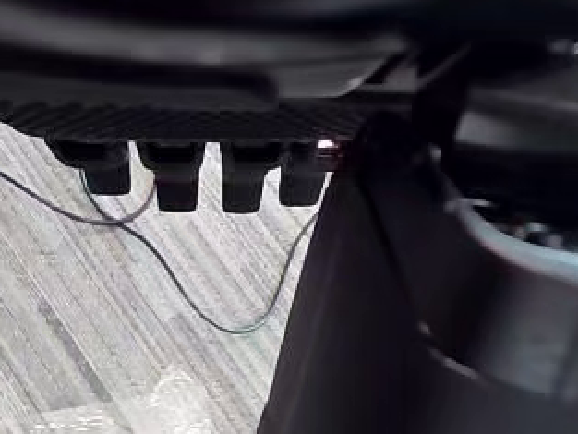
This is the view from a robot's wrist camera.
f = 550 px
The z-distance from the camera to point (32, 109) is 3 inches.
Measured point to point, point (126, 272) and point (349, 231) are 25 inches apart.
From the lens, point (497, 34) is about 2 inches away.
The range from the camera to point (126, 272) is 26 inches.
